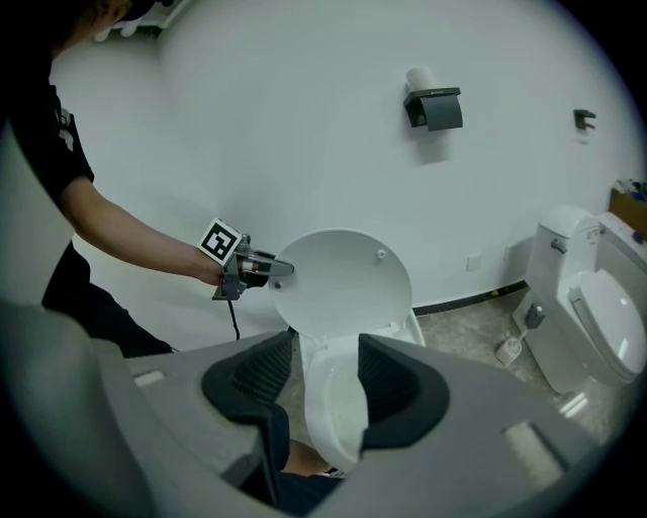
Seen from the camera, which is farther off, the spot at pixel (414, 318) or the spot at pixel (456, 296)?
The spot at pixel (456, 296).

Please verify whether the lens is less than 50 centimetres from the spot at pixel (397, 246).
No.

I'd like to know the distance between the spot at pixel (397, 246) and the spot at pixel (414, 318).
35 centimetres.

